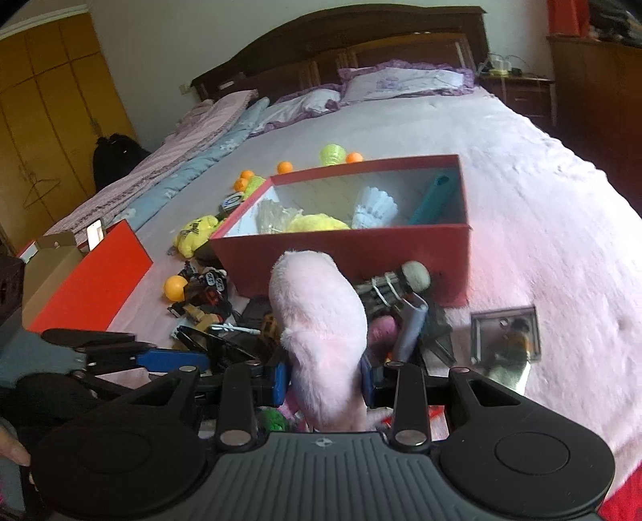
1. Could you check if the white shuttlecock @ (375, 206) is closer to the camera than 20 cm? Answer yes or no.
no
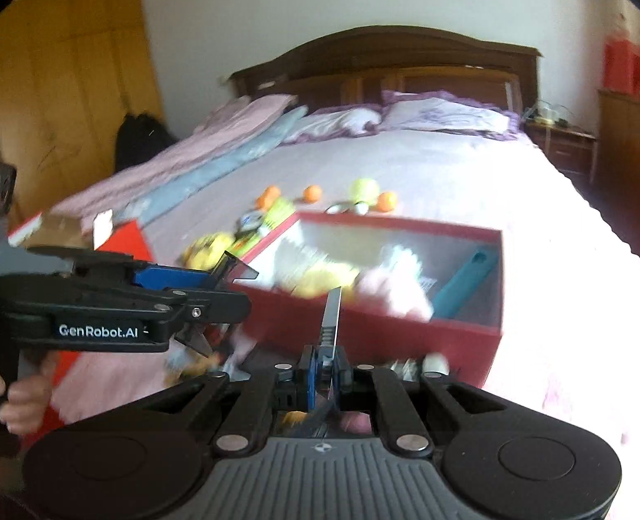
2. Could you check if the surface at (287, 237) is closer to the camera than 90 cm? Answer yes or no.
yes
